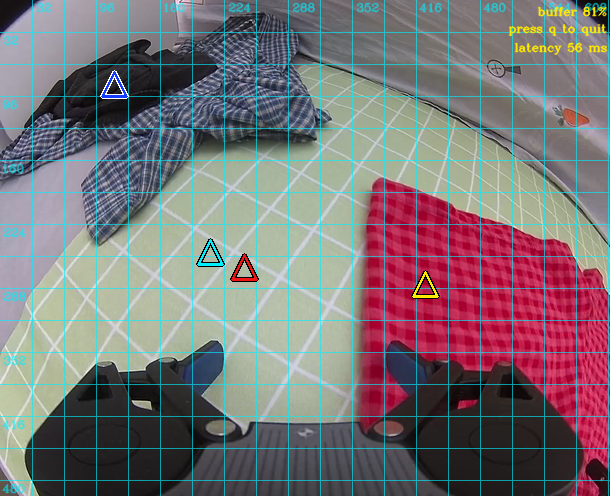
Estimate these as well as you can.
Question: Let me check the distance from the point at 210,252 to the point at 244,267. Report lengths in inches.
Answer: 1.1 inches.

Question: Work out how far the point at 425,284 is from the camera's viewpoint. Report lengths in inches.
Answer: 7.7 inches.

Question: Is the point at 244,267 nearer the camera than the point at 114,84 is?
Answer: Yep.

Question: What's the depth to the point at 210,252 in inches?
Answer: 7.6 inches.

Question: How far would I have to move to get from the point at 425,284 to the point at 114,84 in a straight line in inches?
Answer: 15.4 inches.

